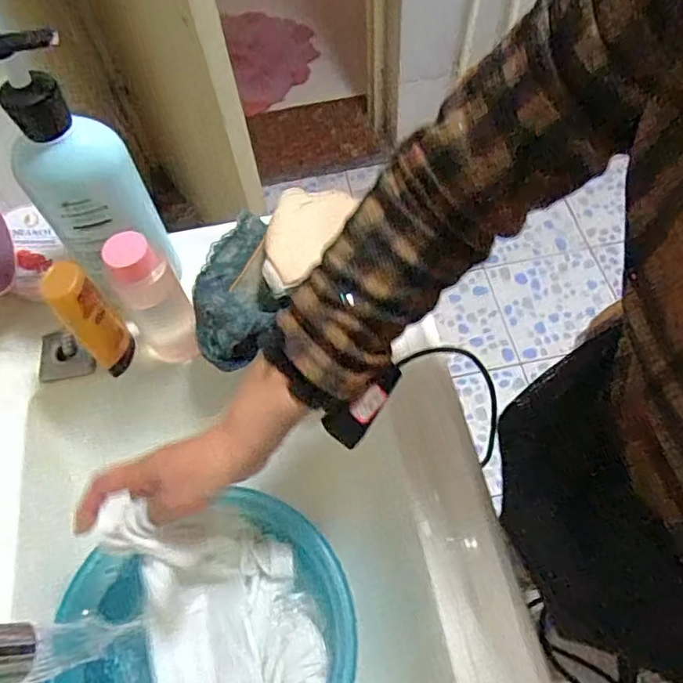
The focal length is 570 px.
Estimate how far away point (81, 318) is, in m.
0.490
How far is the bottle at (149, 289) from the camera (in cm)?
50.9
